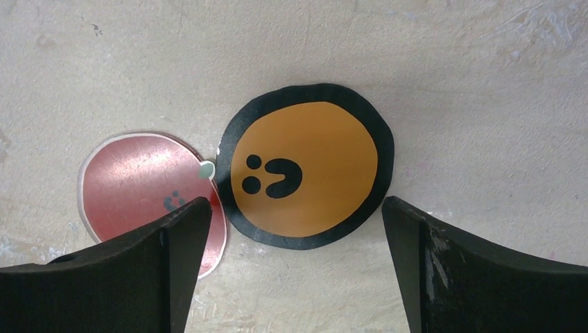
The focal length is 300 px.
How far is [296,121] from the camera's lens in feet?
0.473

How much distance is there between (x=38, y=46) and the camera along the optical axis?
0.472 ft

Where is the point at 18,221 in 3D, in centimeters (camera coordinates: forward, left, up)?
(17.1, 16.2, -2.9)

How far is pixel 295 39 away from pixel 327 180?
0.222 ft

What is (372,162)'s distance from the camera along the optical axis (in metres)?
0.146

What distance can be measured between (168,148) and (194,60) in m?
0.046

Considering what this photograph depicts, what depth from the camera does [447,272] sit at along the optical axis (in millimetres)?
86

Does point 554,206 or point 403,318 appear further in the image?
point 403,318

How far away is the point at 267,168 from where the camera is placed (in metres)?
0.151

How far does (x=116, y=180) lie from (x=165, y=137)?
0.125ft

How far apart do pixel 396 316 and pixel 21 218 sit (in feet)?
0.727

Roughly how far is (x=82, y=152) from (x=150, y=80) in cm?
5.6

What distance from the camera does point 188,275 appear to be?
0.394ft

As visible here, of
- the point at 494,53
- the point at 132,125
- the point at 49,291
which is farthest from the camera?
the point at 132,125

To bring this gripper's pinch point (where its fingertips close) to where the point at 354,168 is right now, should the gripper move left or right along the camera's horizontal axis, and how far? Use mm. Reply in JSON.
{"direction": "right", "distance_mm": 28}

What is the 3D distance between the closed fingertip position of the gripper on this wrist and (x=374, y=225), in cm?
4.3

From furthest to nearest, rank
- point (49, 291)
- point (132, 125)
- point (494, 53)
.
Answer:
point (132, 125)
point (494, 53)
point (49, 291)

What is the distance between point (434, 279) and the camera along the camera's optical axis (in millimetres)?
95

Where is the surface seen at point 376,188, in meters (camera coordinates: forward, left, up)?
(0.150, -0.038, -0.008)

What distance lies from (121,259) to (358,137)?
107mm

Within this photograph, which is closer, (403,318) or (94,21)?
(94,21)

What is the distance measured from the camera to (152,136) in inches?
5.98

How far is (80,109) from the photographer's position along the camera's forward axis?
0.151 meters

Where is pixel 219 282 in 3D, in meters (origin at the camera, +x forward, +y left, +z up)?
(0.172, 0.046, -0.063)

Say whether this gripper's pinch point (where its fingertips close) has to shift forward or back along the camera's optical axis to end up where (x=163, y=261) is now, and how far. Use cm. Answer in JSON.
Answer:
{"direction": "back", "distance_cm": 5.1}

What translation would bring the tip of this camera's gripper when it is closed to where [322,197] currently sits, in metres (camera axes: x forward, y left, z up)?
(0.003, -0.013, 0.002)

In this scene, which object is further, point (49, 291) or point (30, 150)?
point (30, 150)
